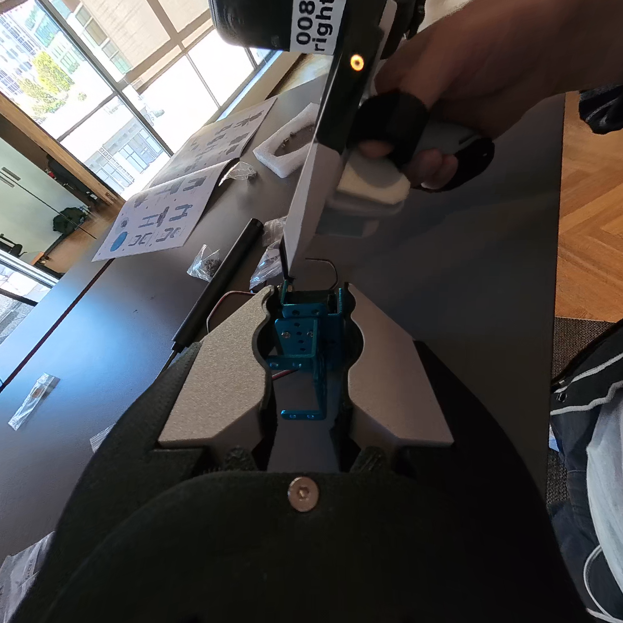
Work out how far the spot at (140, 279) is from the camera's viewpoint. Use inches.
14.6 in
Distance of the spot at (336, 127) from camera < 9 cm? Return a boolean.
False
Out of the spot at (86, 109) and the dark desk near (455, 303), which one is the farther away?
The spot at (86, 109)
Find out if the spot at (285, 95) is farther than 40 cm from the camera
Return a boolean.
True
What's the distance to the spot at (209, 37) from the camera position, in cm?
371.2 cm
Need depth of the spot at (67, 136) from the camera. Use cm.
269.1 cm
